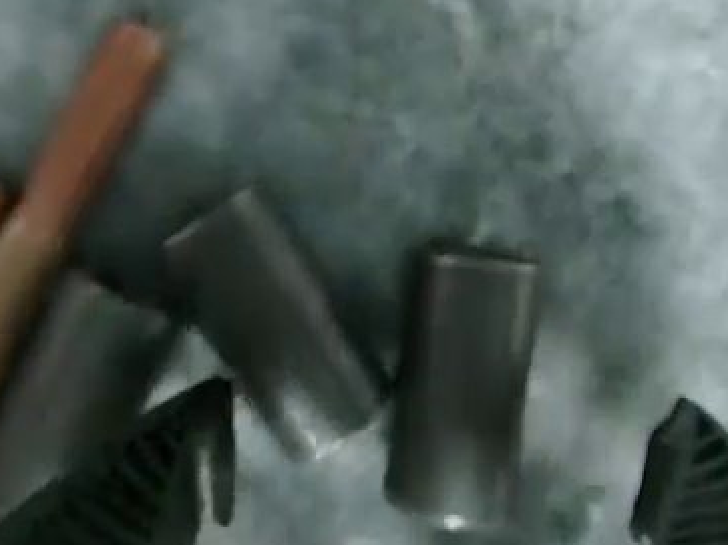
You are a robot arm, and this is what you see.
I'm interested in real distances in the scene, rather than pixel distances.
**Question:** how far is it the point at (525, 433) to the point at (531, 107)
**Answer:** 1.8 inches

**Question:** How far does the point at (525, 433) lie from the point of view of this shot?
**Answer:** 5.3 inches

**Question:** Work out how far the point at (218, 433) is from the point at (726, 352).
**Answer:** 2.9 inches

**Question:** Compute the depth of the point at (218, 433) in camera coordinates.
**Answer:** 4.6 inches

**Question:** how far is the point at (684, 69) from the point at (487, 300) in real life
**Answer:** 1.8 inches

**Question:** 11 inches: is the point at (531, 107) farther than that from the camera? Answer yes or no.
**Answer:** No

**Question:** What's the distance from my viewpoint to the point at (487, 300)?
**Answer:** 4.7 inches

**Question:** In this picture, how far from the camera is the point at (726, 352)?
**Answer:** 5.4 inches

